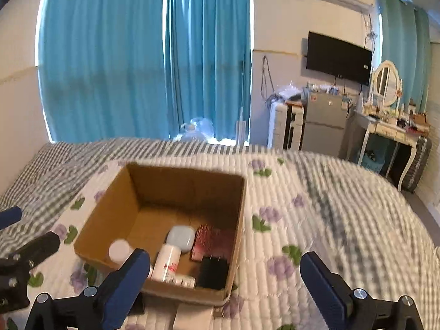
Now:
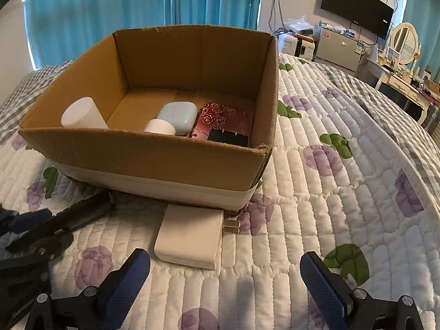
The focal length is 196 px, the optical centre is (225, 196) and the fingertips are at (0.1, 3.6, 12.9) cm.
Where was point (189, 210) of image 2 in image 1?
[192, 306]
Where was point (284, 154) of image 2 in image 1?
[254, 265]
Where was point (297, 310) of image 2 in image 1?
out of view
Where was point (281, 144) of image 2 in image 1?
[253, 257]
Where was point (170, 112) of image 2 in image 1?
[175, 236]
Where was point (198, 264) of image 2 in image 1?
out of view
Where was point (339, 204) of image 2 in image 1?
[286, 299]
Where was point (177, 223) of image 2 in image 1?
[185, 313]
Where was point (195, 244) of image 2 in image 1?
[196, 325]
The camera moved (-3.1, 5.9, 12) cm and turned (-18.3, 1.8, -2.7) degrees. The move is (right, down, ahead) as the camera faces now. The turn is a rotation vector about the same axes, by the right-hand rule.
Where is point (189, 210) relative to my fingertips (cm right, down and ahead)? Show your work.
Match in image 1: (192, 306)
Lens distortion: too large to triangulate
Depth by eye: about 16.4 cm
Right of the camera = (x - centre x) * depth / focal length = (189 - 225) * 16.4 / 196 = -3.0 cm
Down from the camera = (y - centre y) * depth / focal length = (210 - 196) * 16.4 / 196 = 1.2 cm
Offset = (right, down, depth) - fingertips = (-3.0, 1.2, 16.4) - (0.1, 3.6, 12.9) = (-3.1, -2.4, 3.5) cm
If I closed now, would that point be between the fingertips? no
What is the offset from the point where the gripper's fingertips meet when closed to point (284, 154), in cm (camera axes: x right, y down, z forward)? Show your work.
Match in image 1: (254, 265)
Lens distortion: too large to triangulate
Depth by eye: about 20.2 cm
Right of the camera: about 6.4 cm
Down from the camera: about -4.6 cm
Offset = (right, down, depth) - fingertips = (6.4, -4.6, 20.2) - (0.1, 3.6, 12.9) = (6.3, -8.2, 7.3) cm
If I closed now, would that point be between the fingertips? no
